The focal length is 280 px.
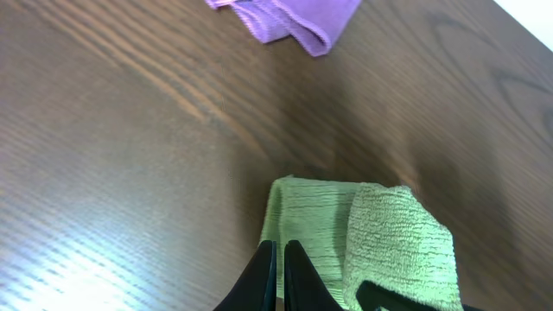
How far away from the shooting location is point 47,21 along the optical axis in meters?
0.210

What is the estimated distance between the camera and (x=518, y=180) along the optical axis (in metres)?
0.331

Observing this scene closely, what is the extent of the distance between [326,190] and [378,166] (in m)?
0.092

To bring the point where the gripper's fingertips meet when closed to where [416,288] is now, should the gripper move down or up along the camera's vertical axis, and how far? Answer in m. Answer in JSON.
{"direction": "down", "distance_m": 0.037}

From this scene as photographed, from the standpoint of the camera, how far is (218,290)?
0.711 ft

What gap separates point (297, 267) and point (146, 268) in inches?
6.89

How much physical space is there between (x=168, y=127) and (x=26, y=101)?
0.097m

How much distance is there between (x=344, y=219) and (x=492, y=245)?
21.9 cm

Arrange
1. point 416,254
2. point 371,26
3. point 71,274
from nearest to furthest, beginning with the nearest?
point 416,254, point 71,274, point 371,26

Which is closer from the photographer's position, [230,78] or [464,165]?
[230,78]

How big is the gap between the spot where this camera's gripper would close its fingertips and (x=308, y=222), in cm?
11.2

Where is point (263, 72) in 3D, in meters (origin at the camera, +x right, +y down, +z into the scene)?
(-0.014, -0.076, 0.256)

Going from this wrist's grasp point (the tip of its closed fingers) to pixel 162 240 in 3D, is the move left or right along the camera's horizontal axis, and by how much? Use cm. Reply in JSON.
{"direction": "left", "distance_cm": 8.7}

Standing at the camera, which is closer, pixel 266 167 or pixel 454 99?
pixel 266 167

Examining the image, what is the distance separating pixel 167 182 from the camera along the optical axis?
21.8 cm

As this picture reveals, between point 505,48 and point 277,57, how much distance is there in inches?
12.43

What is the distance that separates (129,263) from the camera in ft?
0.661

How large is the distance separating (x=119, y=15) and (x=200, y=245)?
0.646 ft

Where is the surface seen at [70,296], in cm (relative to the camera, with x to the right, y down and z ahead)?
(-14.1, 9.6, 18.8)

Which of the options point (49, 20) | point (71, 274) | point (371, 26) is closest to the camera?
point (71, 274)

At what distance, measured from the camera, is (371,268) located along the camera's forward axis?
16.7 cm

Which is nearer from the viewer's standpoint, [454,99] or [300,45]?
[300,45]

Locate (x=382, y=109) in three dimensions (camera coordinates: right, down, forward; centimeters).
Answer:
(10.7, -4.8, 28.8)

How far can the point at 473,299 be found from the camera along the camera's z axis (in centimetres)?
28.6

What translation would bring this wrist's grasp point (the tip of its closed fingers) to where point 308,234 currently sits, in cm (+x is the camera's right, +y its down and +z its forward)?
(2.2, 2.3, 10.7)

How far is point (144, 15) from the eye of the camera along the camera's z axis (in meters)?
0.232

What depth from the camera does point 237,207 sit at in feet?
0.757
